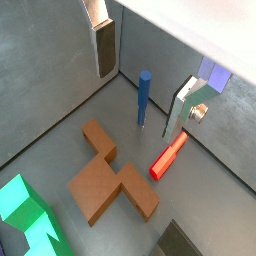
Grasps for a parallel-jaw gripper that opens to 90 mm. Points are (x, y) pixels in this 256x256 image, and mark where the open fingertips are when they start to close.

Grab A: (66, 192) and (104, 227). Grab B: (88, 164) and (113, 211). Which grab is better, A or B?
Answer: B

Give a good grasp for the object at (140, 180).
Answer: [[77, 218], [115, 172]]

